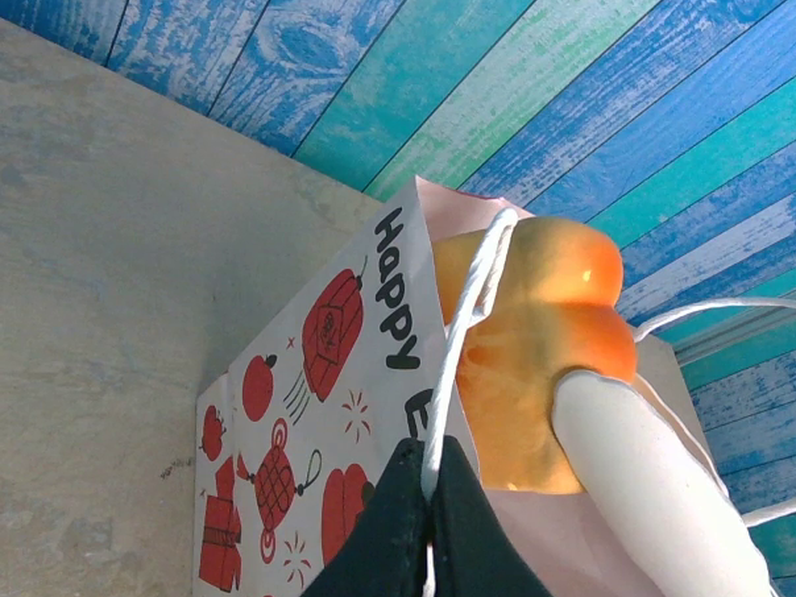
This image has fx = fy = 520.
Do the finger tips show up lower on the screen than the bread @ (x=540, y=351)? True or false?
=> true
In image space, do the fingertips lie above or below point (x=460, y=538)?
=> above
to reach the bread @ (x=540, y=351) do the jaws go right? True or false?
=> true
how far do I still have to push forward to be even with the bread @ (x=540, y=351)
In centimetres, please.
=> 6.5 cm
